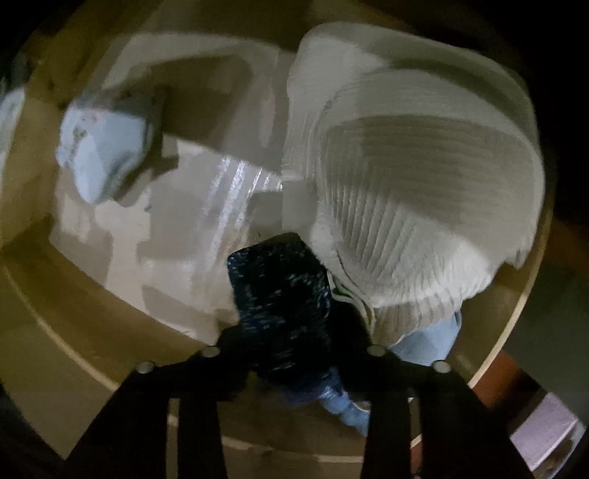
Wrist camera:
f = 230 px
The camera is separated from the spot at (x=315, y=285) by 3.9 inches.
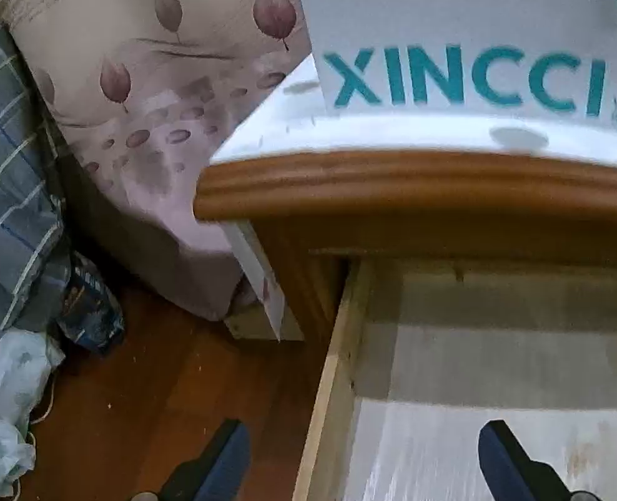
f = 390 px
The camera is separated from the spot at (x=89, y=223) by 34.0 inches.
